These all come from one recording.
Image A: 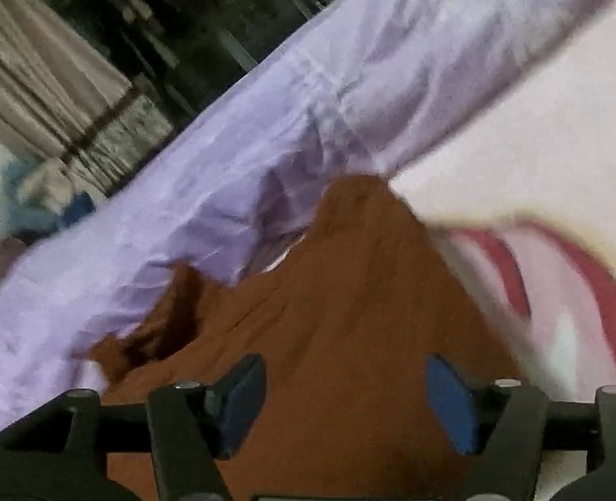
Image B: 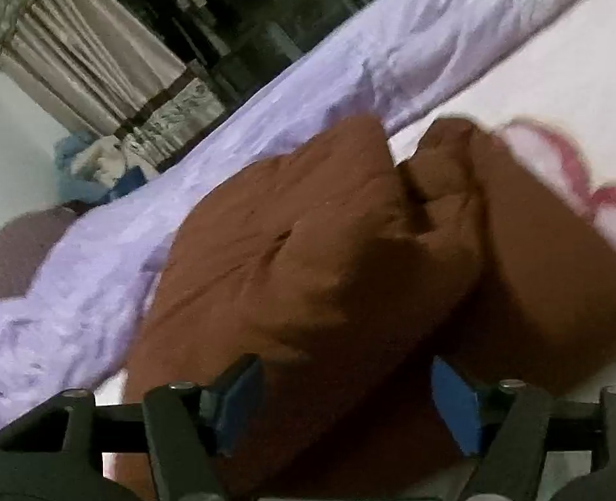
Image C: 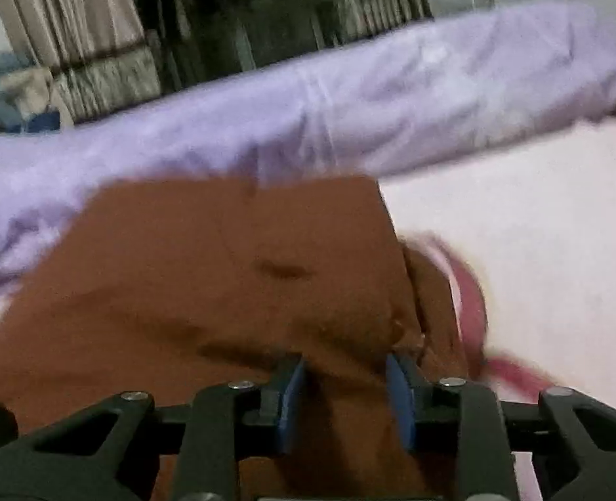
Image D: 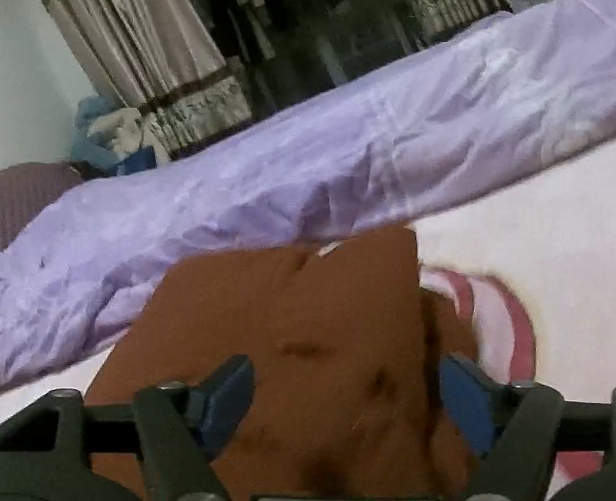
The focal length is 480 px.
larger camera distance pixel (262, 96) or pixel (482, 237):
Pixel (262, 96).
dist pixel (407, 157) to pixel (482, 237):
0.16 m.
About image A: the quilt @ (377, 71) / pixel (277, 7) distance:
2.93 m.
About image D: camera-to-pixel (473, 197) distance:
0.50 m.
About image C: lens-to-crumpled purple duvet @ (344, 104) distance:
0.57 m.
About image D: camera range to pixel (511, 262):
0.37 m.
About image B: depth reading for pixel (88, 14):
2.28 m.
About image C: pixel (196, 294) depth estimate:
0.17 m.
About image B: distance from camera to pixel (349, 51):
0.73 m.
